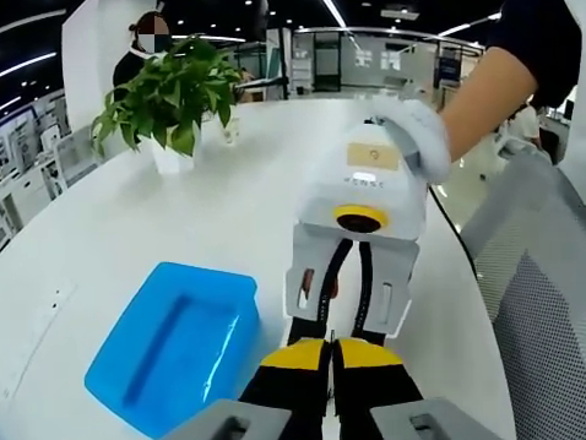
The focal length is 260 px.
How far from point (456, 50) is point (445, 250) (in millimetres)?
6229

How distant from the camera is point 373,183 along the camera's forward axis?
4.30 inches

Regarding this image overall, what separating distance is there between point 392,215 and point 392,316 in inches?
2.86

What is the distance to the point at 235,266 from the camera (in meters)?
0.322

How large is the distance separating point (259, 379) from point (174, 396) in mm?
177

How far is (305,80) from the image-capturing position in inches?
208.15

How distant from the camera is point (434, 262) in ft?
0.949

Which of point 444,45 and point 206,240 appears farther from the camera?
point 444,45

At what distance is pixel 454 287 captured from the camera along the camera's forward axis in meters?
0.250

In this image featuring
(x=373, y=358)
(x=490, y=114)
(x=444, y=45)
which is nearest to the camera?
(x=373, y=358)

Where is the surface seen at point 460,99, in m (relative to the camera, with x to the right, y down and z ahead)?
(0.157, -0.119, 0.192)

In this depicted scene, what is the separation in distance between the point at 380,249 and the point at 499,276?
0.740 feet

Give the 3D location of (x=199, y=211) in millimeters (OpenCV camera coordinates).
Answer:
(-170, -16, 447)

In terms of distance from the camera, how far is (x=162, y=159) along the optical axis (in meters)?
0.595

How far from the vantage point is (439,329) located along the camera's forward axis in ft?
0.692

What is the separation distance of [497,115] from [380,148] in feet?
0.608

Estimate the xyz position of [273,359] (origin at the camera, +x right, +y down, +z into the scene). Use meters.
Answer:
(-0.009, 0.052, 0.087)

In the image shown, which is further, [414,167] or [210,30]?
[210,30]

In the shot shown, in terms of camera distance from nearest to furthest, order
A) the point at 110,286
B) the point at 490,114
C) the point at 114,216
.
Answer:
the point at 490,114 → the point at 110,286 → the point at 114,216

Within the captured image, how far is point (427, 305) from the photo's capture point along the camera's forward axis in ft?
0.778

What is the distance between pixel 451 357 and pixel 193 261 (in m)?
0.327

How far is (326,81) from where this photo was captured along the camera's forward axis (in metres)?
5.245

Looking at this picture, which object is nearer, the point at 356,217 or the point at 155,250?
the point at 356,217
